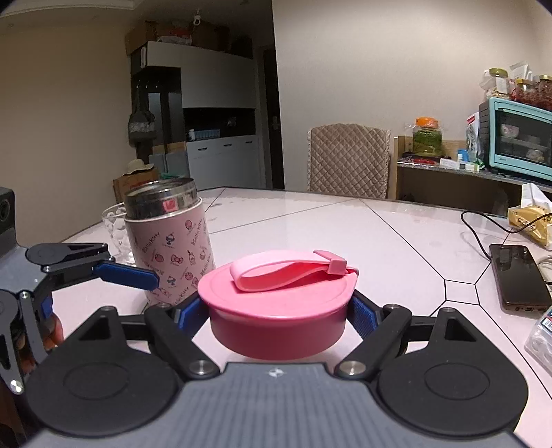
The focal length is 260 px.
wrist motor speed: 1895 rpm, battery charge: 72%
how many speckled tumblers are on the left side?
just one
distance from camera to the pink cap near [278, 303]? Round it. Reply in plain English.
In camera coordinates, the pink cap near [278, 303] has a depth of 0.11 metres.
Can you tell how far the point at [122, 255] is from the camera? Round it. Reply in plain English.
Seen from the camera, the point at [122, 255] lies at a depth of 0.37 metres.
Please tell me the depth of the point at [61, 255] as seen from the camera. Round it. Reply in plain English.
The photo places the point at [61, 255] at a depth of 0.16 metres.
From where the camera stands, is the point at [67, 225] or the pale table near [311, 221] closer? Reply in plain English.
Of the point at [67, 225] and the pale table near [311, 221], nearest the camera position is the pale table near [311, 221].
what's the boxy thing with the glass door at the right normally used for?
it looks like a small oven, so it's for heating or cooking food.
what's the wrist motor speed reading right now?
1895 rpm
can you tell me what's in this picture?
a robot gripper is at a round pink object with a strap on top, over a pale table in a room with cabinets, jars and some other household stuff.
